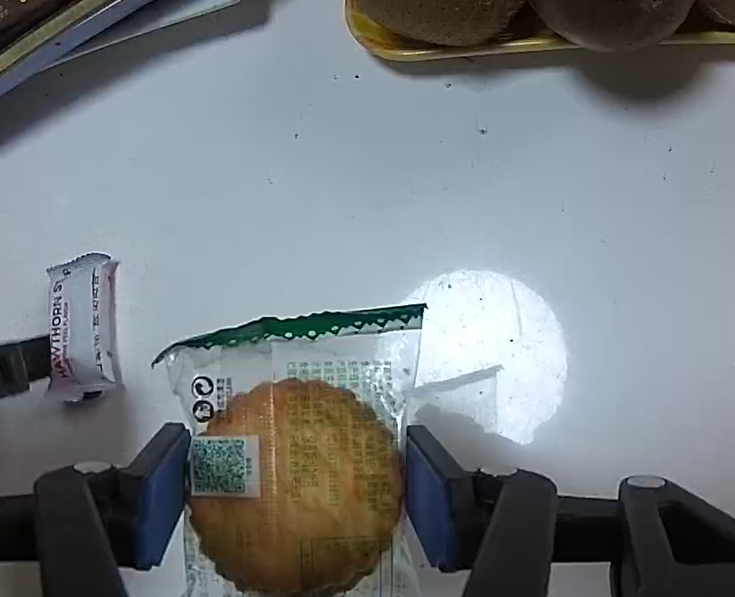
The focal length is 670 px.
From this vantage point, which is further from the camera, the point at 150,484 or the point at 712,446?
the point at 712,446

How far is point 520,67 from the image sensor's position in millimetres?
241

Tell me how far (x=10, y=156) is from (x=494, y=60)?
0.848 feet

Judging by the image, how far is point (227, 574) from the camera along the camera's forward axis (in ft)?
0.406

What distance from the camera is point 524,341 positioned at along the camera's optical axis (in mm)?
221

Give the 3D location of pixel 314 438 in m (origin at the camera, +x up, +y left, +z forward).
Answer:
(-0.027, 0.010, 0.130)

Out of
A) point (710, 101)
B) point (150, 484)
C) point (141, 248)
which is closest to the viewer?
point (150, 484)

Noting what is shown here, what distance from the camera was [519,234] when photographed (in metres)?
0.229

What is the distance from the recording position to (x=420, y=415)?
22.8 cm

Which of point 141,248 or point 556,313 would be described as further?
point 141,248

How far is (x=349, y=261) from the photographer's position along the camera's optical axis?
24.8 cm

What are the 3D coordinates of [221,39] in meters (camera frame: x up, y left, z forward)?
(0.120, 0.066, 0.292)

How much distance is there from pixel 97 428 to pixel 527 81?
0.226 meters

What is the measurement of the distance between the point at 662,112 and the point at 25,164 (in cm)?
30.6

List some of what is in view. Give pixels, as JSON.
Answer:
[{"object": "clear-wrapped round cookie packet", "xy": [300, 479]}, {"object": "yellow fruit tray", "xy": [554, 44]}]

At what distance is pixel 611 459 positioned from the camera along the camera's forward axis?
204 millimetres

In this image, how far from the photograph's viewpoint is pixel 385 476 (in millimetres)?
129

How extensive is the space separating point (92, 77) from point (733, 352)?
0.317 meters
